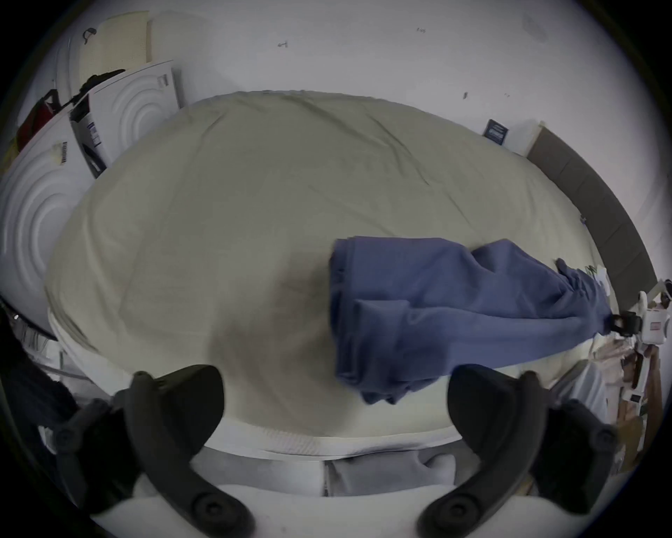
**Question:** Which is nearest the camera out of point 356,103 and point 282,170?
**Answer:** Point 282,170.

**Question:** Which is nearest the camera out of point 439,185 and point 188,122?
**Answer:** Point 439,185.

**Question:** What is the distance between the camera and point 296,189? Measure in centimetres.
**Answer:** 24.6 cm.

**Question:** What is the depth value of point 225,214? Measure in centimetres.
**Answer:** 22.0 cm.

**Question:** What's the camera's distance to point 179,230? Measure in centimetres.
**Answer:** 20.3 cm.

